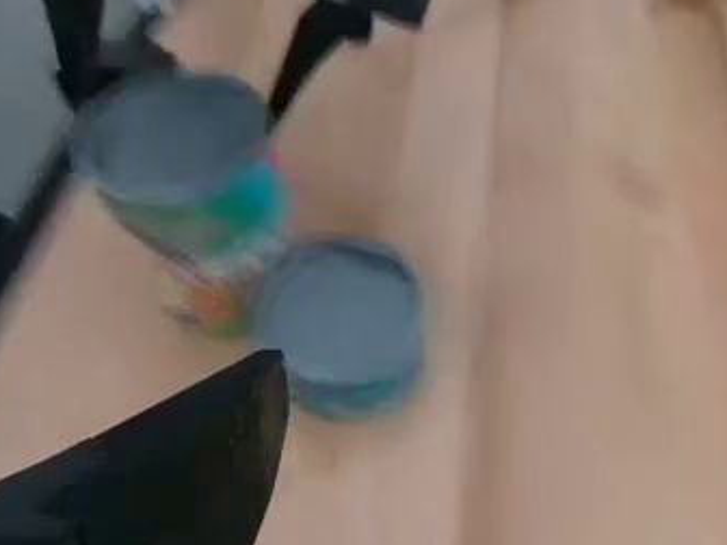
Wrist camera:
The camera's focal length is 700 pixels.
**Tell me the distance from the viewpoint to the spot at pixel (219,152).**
25.0 cm.

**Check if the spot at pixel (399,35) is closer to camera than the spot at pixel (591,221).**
No.

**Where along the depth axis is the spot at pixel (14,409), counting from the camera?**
28.6 cm.

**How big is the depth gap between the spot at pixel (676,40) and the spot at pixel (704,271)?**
9.1 cm.

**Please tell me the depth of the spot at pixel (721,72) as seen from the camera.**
36.6 cm.

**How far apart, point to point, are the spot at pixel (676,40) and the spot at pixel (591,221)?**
15.3 cm.

